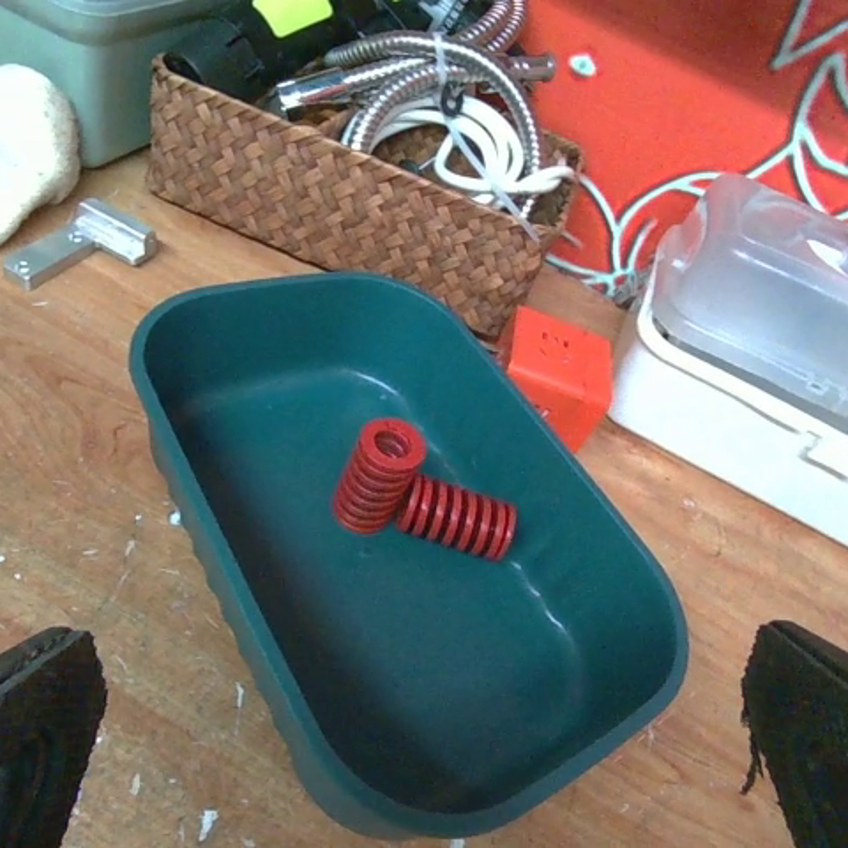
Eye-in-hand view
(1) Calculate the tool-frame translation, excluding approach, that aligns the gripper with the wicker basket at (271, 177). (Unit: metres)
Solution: left 0.095 / up 0.017
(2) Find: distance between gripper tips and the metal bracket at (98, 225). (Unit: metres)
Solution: 0.381
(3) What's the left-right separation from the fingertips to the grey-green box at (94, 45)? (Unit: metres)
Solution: left 0.187
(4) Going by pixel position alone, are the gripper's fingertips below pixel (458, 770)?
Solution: no
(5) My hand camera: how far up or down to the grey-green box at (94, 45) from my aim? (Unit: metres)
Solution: up 0.089
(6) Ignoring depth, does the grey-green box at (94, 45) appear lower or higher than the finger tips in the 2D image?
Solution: higher
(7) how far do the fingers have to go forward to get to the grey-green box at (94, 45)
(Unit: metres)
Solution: 0.358
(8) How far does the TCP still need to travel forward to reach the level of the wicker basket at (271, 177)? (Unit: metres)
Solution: 0.362
